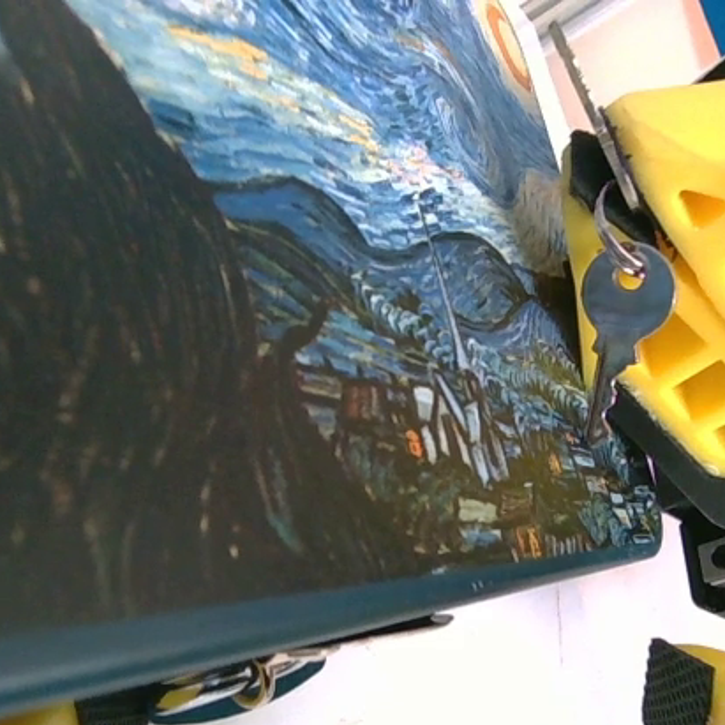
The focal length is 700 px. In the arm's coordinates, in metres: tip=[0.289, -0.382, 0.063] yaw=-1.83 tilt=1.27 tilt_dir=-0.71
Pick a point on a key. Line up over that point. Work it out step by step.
Key: at (623, 313)
Spot straight below the gripper: (166, 720)
Offset right in the image ≈ 0.002 m
Offset up in the image ≈ 0.045 m
Image right, in the arm's axes = (cos(yaw), sin(yaw)) = (cos(-1.83), sin(-1.83)) = (-0.256, -0.967)
Image up, in the arm's axes = (-sin(yaw), cos(yaw)) = (0.967, -0.256)
Move = offset right × image right + offset up × image up = 0.002 × (-0.256, -0.967) + 0.045 × (0.967, -0.256) = (0.043, -0.013) m
New position = tip + move = (0.289, -0.382) + (0.043, -0.013) = (0.332, -0.395) m
Distance to move = √(0.043² + (-0.013)²) = 0.045 m
Lined up already (within 0.02 m)? 0.045 ≥ 0.02, so no
